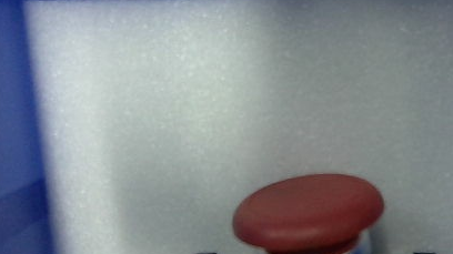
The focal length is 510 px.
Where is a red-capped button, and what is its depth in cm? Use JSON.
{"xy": [309, 216], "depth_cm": 11.7}
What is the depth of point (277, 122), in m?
0.150
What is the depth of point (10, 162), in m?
0.138
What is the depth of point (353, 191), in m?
0.127
